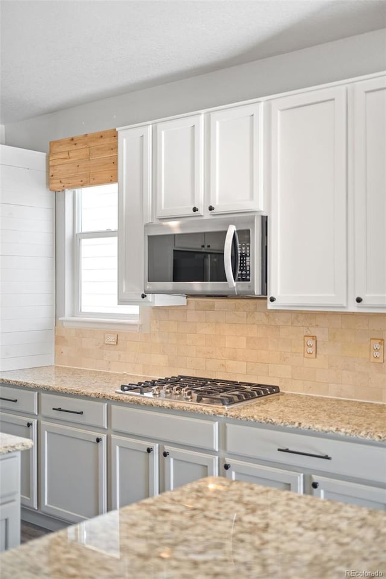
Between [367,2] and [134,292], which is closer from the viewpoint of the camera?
[367,2]

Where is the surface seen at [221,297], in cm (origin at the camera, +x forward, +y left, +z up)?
(370, -18, -5)

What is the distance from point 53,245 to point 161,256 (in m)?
1.50

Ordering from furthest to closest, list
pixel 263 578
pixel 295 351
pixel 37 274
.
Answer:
1. pixel 37 274
2. pixel 295 351
3. pixel 263 578

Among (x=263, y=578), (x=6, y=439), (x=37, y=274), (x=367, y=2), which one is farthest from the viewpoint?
(x=37, y=274)

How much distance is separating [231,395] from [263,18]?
192cm

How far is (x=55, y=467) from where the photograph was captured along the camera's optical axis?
3764 mm

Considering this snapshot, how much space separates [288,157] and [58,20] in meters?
1.36

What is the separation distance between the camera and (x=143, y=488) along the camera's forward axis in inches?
130

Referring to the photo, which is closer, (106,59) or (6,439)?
(6,439)

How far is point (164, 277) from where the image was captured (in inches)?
138

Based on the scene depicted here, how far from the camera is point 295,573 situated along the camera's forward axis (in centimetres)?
108

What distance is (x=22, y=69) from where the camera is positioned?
3.69 metres

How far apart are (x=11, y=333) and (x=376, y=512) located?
3478 mm

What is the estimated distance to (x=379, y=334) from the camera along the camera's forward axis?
3.12 m

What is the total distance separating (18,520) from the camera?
2.18 metres

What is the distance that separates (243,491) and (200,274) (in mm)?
1877

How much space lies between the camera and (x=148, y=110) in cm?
409

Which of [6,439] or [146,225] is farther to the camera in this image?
[146,225]

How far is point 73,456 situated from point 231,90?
97.1 inches

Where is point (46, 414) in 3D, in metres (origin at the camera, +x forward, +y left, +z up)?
(3.82, 0.95, -0.80)

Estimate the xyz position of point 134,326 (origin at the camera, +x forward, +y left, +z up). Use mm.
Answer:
(4207, 417, -263)

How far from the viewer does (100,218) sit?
4.55 m
